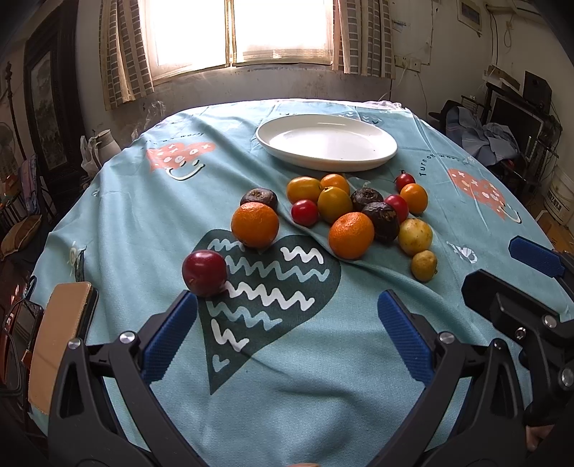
**Question:** I want the depth gap: how far behind the plum near x=205, y=272 is pixel x=176, y=107 (mm)? Reply in plain English.
**Answer:** Estimated 863 millimetres.

**Question:** Tell me the distance from the viewpoint to pixel x=112, y=240. Use mm. Reply in plain English.
**Answer:** Depth: 201 millimetres.

**Question:** Of the two, pixel x=272, y=126 and pixel x=432, y=331, which one is farther back? Reply in plain English.
**Answer:** Pixel x=272, y=126 is further.

**Question:** What is the distance between pixel x=272, y=126 and the plum near x=205, y=272, measured point to point (mm)? Reply in plain English.
**Answer:** Estimated: 347 millimetres.

